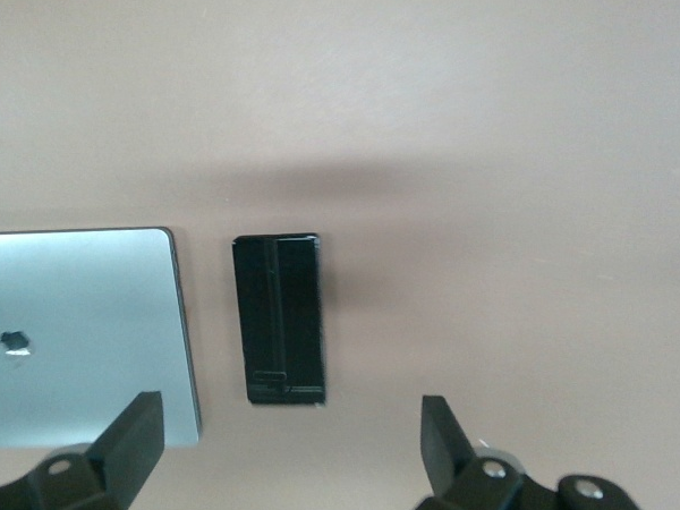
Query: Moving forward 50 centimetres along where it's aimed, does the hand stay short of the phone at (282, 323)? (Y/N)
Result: N
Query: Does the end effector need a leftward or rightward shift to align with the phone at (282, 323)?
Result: Left for the phone at (282, 323).
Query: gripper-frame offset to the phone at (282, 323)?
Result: Shift 2.4 centimetres to the left, 3.1 centimetres down and 20.8 centimetres forward.
